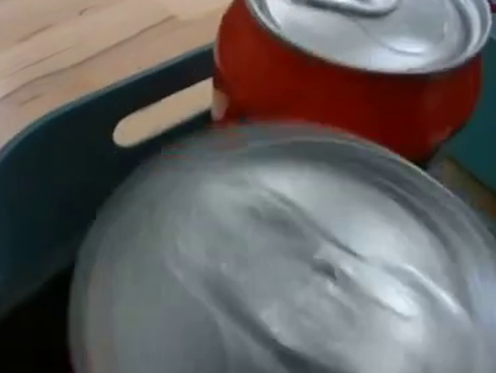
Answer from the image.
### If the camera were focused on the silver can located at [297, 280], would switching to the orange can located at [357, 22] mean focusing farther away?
yes

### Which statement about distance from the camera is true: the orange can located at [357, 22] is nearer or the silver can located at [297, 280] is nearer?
the silver can is nearer

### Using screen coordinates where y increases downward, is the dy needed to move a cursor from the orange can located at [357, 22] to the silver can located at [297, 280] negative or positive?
positive

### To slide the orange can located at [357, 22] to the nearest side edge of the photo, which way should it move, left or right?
right

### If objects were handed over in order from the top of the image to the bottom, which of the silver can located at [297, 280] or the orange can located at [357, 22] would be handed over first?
the orange can

